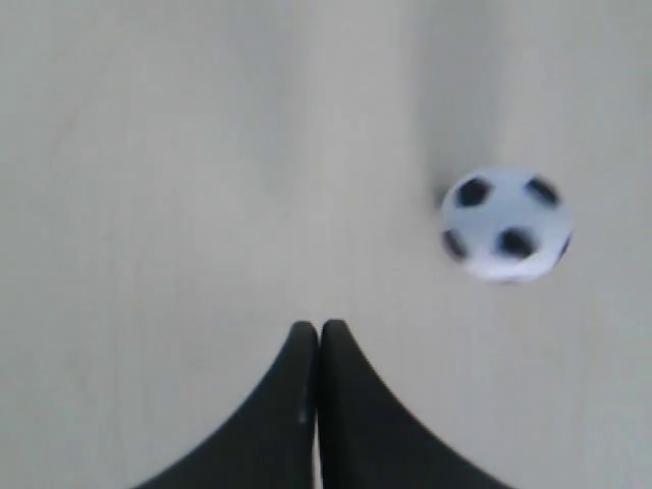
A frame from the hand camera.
Q: Say how far the tool tip is from the ball.
A) 0.06 meters
B) 0.08 meters
C) 0.12 meters
D) 0.17 meters
A: B
